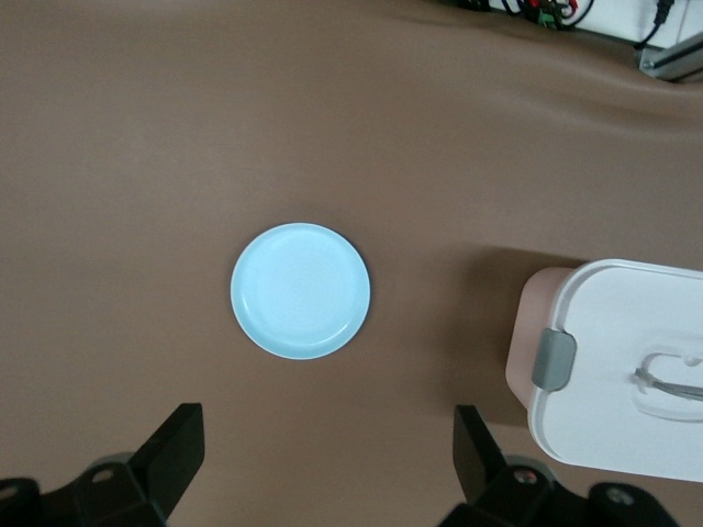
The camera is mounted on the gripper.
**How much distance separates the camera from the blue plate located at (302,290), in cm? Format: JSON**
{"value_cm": 59}

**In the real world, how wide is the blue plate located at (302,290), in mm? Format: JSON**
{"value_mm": 189}

